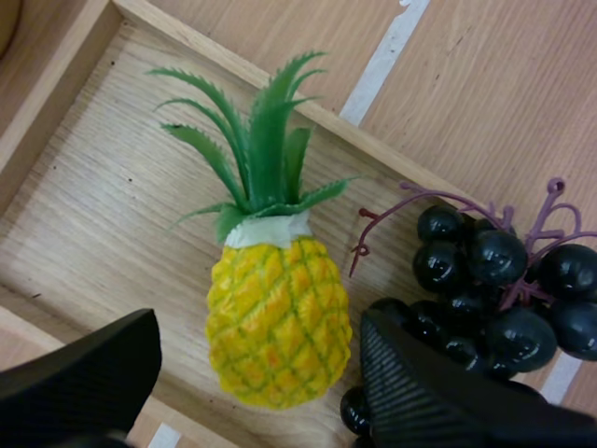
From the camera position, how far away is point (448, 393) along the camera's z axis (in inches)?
2.56

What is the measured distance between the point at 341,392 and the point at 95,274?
135 millimetres

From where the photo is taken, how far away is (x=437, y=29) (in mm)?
189

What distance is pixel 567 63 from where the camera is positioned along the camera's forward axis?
0.623ft

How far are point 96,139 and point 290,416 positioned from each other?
0.168 m

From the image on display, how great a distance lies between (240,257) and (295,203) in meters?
0.030

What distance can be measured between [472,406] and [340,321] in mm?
76

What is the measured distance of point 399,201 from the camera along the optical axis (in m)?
0.179

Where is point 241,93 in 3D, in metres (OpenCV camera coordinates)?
(-0.030, -0.066, 0.178)

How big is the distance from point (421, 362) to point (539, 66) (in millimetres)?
188

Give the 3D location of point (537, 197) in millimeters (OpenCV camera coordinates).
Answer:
(124, -16, 189)

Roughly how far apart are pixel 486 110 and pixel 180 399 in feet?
0.697

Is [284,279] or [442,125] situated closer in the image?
[284,279]

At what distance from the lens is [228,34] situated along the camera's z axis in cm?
18.8

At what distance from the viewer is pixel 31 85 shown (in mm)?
187

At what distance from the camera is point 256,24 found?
0.618 feet

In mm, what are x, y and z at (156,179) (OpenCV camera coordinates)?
(-72, -24, 178)

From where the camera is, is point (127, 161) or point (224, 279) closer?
point (224, 279)

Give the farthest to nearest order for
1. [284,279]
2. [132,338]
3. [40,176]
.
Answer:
[40,176]
[284,279]
[132,338]

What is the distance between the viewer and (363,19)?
0.189 metres

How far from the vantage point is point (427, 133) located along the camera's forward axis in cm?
18.9

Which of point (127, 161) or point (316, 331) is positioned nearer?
point (316, 331)

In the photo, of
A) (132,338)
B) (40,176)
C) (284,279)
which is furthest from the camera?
(40,176)
